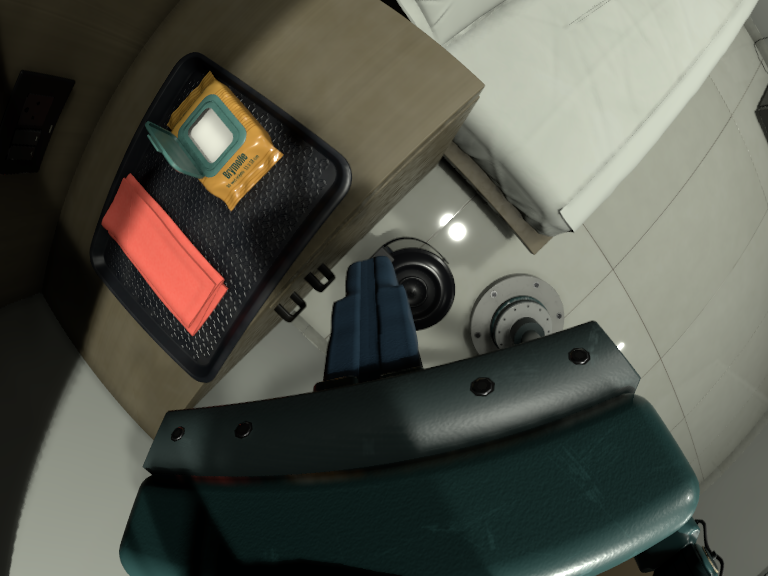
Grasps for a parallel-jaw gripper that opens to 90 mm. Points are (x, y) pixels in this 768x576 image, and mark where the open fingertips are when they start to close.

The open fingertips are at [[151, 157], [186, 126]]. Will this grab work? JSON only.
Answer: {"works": true}

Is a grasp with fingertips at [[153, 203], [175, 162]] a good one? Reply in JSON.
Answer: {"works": false, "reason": "finger_hits_object"}

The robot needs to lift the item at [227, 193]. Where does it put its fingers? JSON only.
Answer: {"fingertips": [[166, 177], [196, 142]]}

